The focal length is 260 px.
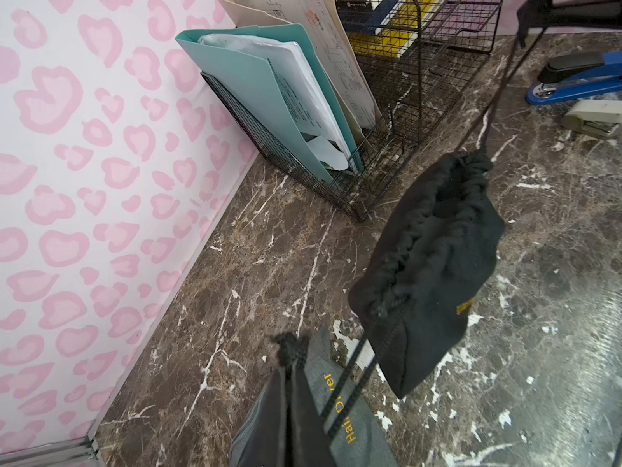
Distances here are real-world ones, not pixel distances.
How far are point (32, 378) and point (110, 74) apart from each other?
549mm

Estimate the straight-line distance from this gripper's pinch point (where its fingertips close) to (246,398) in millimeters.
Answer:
446

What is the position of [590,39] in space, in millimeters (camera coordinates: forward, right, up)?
(491, 470, 308)

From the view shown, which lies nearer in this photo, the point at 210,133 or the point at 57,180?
the point at 57,180

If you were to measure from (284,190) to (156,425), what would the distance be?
53.2 cm

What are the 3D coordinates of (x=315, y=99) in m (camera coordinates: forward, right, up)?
(0.350, 0.004, 0.167)

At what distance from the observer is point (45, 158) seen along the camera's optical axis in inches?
14.87

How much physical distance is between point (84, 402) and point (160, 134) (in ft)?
1.928

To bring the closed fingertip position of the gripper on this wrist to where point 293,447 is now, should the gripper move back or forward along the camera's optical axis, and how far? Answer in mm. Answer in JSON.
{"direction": "back", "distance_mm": 31}

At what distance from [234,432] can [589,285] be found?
563 mm

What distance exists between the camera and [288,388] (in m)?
0.084

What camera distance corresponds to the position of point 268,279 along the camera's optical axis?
1.757ft

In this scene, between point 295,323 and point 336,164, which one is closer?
point 336,164

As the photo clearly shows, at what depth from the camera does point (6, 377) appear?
0.416m

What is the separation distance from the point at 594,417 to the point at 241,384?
1.567 feet

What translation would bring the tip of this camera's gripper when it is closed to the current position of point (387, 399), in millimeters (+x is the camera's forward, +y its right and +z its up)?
(301, 119, -177)

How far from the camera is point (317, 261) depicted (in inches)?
20.17

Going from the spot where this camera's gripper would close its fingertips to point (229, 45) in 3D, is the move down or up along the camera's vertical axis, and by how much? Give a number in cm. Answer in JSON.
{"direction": "up", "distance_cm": 28.6}

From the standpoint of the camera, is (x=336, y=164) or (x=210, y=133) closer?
(x=336, y=164)

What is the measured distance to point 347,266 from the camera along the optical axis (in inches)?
19.23

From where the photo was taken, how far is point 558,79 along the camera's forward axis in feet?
1.445

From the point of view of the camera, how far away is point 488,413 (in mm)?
357

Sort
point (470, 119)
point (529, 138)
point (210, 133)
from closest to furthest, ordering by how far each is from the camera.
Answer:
point (529, 138) < point (470, 119) < point (210, 133)

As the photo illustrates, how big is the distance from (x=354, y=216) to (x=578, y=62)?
38.2cm

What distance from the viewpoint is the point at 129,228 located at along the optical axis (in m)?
0.513

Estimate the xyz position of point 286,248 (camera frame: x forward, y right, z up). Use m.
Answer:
(0.549, -0.055, -0.029)

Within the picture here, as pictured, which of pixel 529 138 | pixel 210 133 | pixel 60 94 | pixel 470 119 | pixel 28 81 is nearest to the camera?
pixel 28 81
